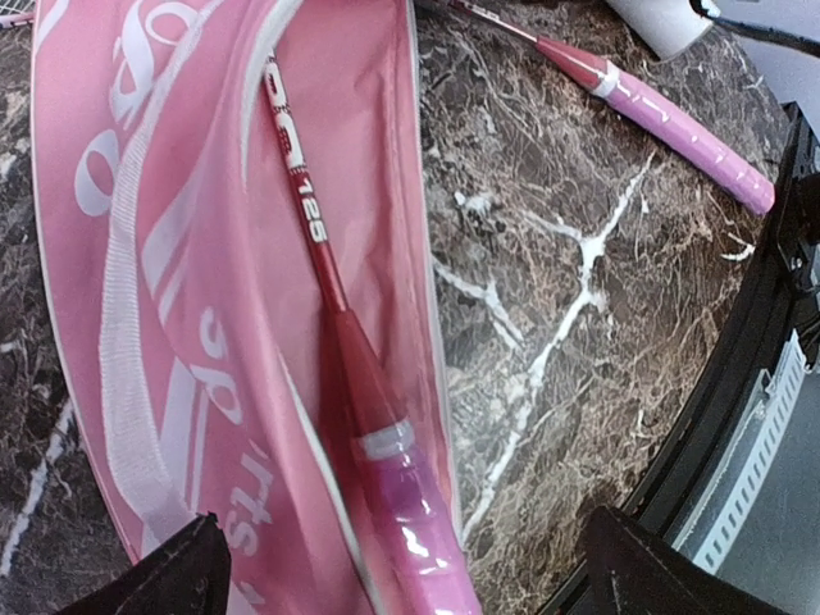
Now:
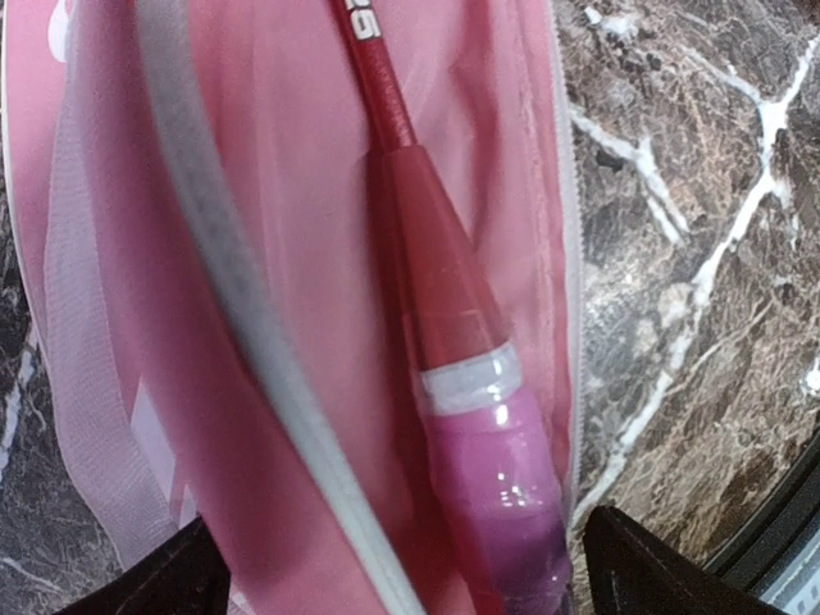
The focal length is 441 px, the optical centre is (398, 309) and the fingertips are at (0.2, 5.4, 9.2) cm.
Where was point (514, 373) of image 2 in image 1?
[410, 435]
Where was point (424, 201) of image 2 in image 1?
[354, 343]
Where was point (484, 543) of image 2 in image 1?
[403, 538]
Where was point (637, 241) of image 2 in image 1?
[486, 350]
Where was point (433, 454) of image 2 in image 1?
[367, 484]
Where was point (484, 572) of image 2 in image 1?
[405, 557]
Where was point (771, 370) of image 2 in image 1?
[600, 423]
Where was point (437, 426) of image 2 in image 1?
[368, 467]
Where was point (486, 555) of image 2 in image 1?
[405, 546]
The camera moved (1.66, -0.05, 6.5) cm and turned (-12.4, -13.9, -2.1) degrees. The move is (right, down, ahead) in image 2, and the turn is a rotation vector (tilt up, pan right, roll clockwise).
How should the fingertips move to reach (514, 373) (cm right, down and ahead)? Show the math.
In image 1: (410, 435)
Lens distortion: too large to triangulate
Depth ≈ 8.6 cm
Right of the camera = (x - centre x) × depth / focal length = (514 - 398) × 8.6 / 441 = 2.3 cm
Down from the camera = (y - centre y) × depth / focal length = (373 - 309) × 8.6 / 441 = 1.2 cm
From the fingertips = (right, down, depth) - fingertips = (2.3, 1.2, 8.6) - (0.2, 5.4, 9.2) = (2.1, -4.2, -0.6) cm
Between the fingers? no
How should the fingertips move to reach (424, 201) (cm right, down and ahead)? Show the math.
In image 1: (354, 343)
Lens distortion: too large to triangulate
Depth ≈ 8.9 cm
Right of the camera = (x - centre x) × depth / focal length = (424 - 398) × 8.9 / 441 = 0.5 cm
Down from the camera = (y - centre y) × depth / focal length = (201 - 309) × 8.9 / 441 = -2.2 cm
From the fingertips = (right, down, depth) - fingertips = (0.5, -2.2, 8.9) - (0.2, 5.4, 9.2) = (0.3, -7.6, -0.3) cm
Between the fingers? no
